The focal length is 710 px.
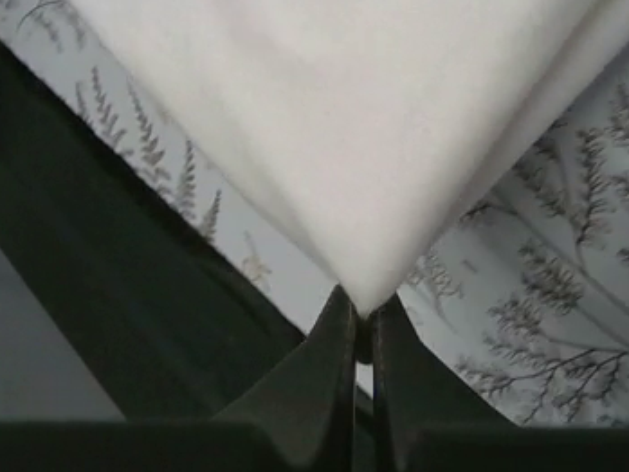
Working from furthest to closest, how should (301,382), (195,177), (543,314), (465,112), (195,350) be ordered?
(195,350)
(195,177)
(543,314)
(465,112)
(301,382)

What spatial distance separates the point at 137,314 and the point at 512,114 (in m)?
0.243

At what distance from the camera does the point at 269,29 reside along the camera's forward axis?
0.151 meters

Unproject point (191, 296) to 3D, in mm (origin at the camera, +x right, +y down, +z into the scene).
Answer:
(-49, 24, 292)

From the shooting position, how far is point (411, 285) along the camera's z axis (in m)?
0.196

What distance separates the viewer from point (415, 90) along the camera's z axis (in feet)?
0.431

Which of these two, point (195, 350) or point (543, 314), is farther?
point (195, 350)

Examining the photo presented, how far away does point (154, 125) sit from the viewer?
0.281 metres

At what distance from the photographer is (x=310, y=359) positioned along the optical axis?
0.101m

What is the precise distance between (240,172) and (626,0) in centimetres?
8.6

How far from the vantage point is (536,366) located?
0.171 metres

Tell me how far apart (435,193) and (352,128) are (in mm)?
22

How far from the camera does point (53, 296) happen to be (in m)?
0.407

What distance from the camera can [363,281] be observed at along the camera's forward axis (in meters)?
0.137

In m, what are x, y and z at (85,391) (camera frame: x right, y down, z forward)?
(-0.125, 0.085, 0.402)

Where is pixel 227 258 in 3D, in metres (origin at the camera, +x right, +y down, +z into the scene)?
(-0.031, 0.008, 0.263)

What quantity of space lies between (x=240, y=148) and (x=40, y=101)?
24.4cm

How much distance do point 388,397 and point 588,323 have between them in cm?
8.9

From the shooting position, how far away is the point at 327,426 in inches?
2.98

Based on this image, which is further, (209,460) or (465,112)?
(465,112)

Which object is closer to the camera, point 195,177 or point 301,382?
point 301,382

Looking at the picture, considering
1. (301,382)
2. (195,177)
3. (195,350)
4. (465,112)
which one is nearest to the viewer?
(301,382)

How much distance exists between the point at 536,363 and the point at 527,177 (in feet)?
0.151
